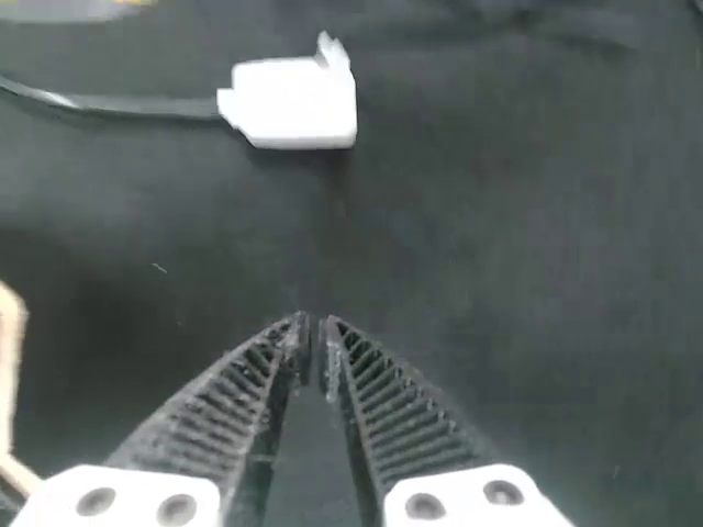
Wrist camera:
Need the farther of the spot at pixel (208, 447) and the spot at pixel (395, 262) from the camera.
spot at pixel (395, 262)
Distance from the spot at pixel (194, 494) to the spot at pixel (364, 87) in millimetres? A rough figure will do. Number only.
196
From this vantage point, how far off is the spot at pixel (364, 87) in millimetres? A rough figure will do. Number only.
230
